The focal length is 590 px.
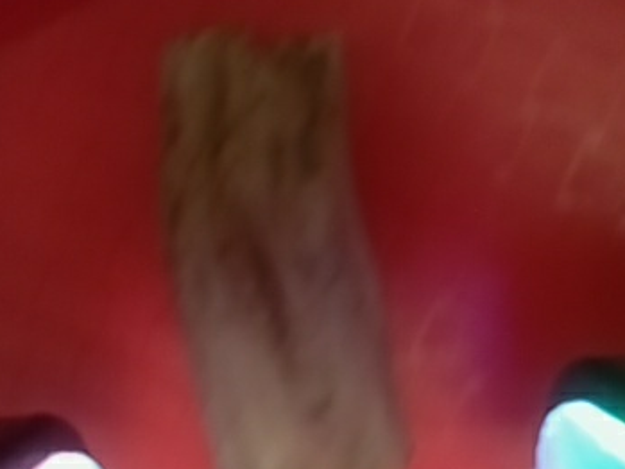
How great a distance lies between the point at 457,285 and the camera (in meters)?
0.074

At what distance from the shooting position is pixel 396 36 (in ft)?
0.231

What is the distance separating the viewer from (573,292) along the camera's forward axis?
0.073 meters

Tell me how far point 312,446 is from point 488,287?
0.029 m

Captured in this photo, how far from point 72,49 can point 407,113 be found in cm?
4.3

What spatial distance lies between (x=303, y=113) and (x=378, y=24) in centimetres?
1.8

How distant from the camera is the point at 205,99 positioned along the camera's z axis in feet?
0.205

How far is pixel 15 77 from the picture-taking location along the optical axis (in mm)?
76

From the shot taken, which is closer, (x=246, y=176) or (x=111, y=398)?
(x=246, y=176)

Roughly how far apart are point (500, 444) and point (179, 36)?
0.067 meters

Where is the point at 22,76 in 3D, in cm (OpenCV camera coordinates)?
(-3.8, -2.1, 7.6)

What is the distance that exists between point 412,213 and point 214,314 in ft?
0.090

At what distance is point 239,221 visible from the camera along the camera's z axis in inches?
2.39

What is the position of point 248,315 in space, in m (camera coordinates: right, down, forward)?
(-0.007, 0.008, 0.062)

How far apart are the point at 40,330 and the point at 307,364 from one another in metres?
0.041

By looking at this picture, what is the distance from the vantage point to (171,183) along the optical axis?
65 mm

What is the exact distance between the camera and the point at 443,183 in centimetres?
7.2

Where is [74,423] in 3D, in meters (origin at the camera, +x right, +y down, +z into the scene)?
(-0.034, 0.027, 0.082)

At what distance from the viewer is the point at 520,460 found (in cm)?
7.6
